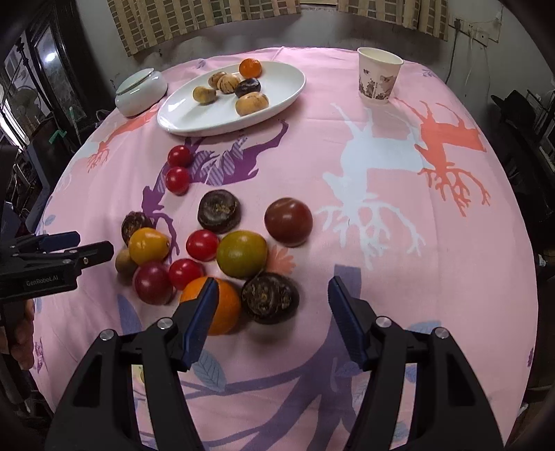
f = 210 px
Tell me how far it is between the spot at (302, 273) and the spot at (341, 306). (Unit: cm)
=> About 8.0 cm apart.
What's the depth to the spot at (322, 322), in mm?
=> About 153 mm.
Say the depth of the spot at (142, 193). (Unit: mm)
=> 244 mm from the camera.
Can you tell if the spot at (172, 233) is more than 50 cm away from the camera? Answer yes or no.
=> No
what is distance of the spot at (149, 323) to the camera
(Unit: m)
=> Roughly 0.164 m.
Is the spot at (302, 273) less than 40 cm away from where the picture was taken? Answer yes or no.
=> Yes
